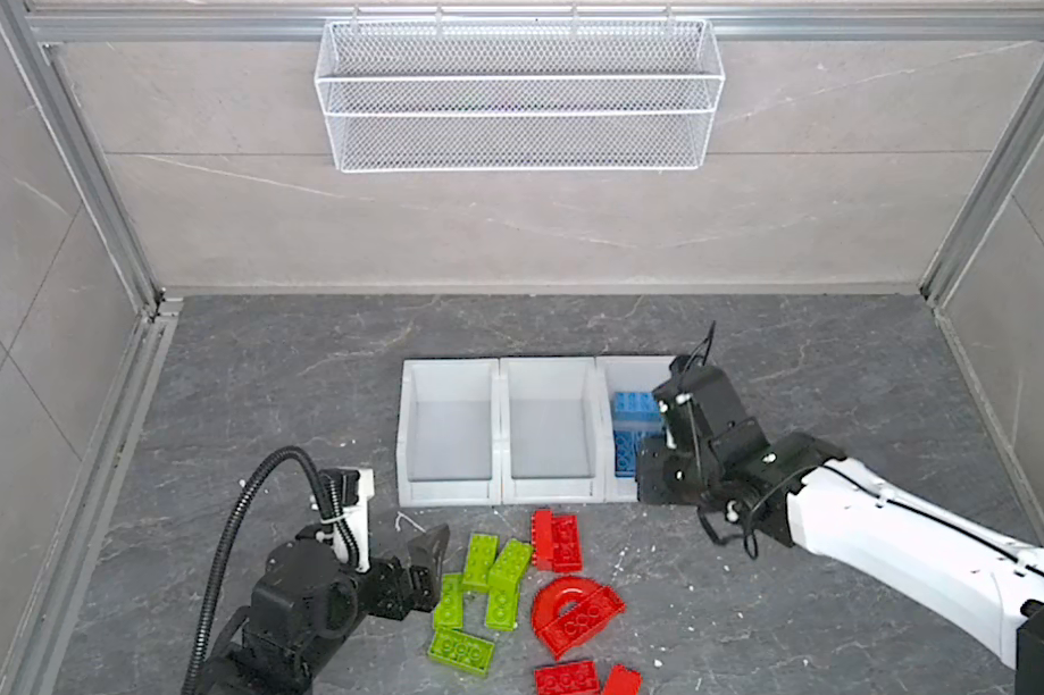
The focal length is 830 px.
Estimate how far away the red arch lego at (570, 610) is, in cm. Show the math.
Actual span ≈ 9.2 cm
Endpoints: (537, 635), (604, 584)
Span in pixels = √((604 − 537)² + (635 − 584)²) = 84 px
Distance = focal length × actual span / span in pixels = 830 × 9.2 / 84 = 90.9 cm
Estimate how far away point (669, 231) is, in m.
1.197
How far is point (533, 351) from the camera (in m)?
1.164
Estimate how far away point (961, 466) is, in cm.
104.7
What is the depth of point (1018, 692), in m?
0.467
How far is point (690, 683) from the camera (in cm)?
87.4
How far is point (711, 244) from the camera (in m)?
1.215
